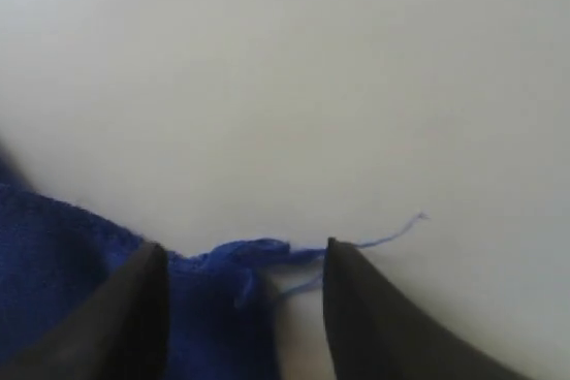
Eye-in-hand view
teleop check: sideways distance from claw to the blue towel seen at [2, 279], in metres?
Best guess: 0.066 metres to the left.
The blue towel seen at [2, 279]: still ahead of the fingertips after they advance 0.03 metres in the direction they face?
No.
